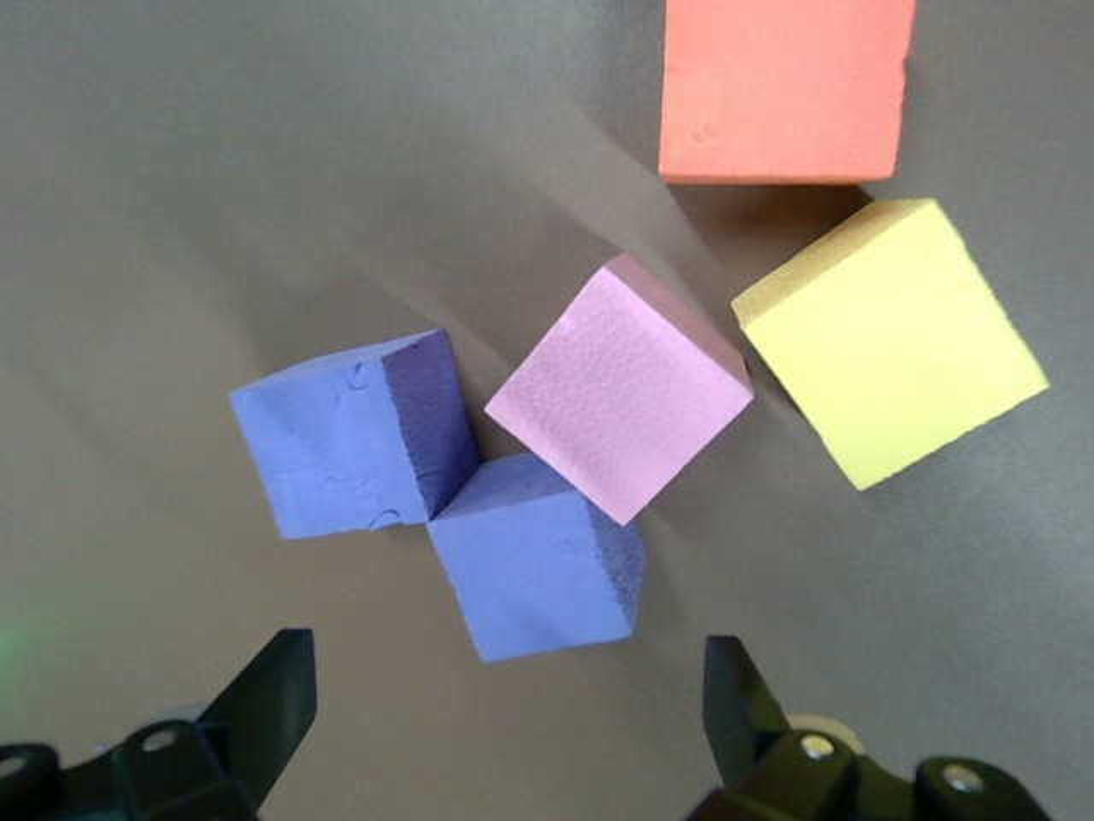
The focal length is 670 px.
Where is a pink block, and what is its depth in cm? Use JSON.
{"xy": [621, 387], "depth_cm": 20.2}
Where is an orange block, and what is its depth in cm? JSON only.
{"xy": [787, 86], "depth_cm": 17.2}
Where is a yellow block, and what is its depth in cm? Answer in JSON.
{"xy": [889, 337], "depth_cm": 18.7}
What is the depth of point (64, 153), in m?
0.284
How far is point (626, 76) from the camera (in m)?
0.233
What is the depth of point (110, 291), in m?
0.300
